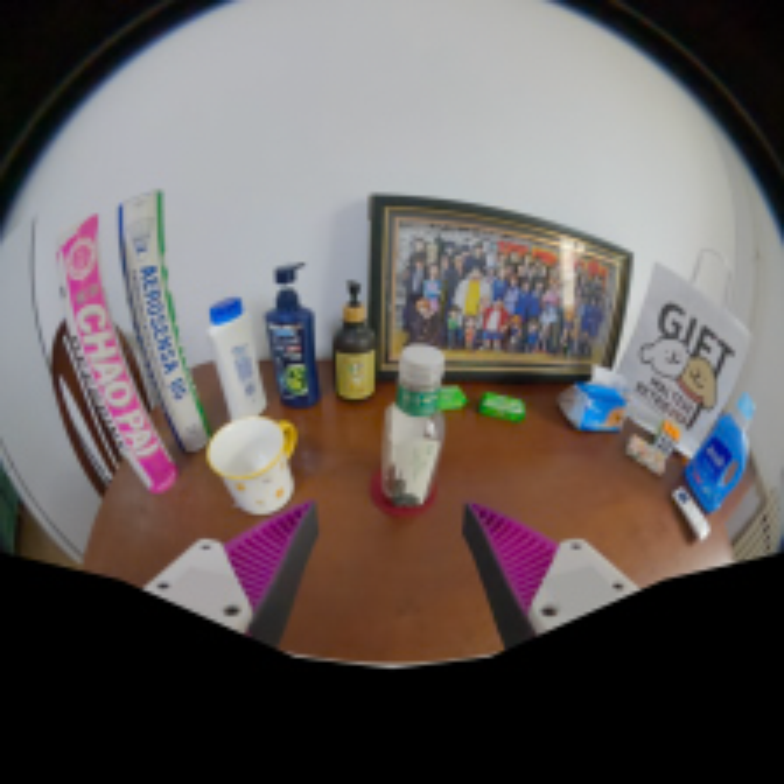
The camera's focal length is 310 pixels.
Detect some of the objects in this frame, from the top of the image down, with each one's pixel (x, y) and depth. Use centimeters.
- framed group photo: [505, 295], 53.9 cm
- white bottle blue cap: [222, 313], 36.8 cm
- dark blue pump bottle: [288, 327], 42.4 cm
- green packet: [449, 397], 53.1 cm
- green packet: [491, 404], 51.7 cm
- blue tissue pack: [589, 407], 48.2 cm
- white mug: [250, 456], 36.8 cm
- red coaster: [383, 502], 37.1 cm

